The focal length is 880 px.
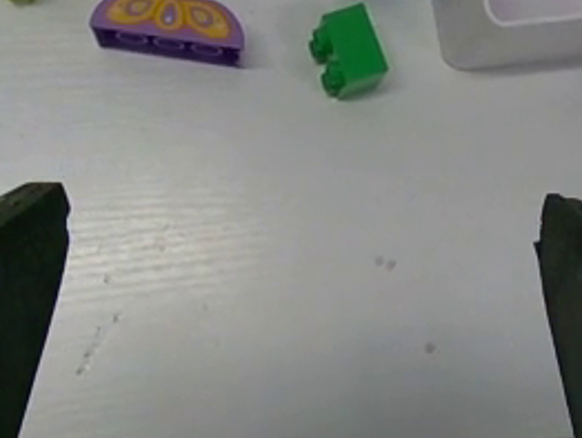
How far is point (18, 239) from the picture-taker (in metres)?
0.133

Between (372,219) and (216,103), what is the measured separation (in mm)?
85

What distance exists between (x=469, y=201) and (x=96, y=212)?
0.162 meters

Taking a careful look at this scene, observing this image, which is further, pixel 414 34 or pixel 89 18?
pixel 414 34

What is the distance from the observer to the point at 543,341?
1.262 ft

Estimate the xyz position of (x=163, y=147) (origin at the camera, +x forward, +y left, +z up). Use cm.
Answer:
(37.9, 5.5, 3.1)

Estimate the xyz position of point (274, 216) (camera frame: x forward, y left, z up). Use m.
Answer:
(0.380, 0.007, 0.002)

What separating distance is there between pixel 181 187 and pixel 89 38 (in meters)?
0.077

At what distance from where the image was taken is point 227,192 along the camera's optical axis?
1.245 feet

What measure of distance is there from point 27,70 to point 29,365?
26.3cm

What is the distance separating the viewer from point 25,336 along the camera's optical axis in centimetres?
13.7

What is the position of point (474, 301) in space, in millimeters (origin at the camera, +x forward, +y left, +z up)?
(384, -80, -35)

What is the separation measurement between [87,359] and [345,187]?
128 millimetres

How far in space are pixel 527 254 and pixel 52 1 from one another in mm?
238

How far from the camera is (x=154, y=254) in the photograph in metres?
0.375

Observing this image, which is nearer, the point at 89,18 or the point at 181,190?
the point at 89,18

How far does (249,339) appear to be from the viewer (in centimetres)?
37.5

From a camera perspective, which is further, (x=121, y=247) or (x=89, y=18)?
(x=121, y=247)

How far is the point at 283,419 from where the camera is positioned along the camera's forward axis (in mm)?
373

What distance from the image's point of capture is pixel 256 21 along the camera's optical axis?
15.28 inches

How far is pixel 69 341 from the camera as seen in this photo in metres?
0.369
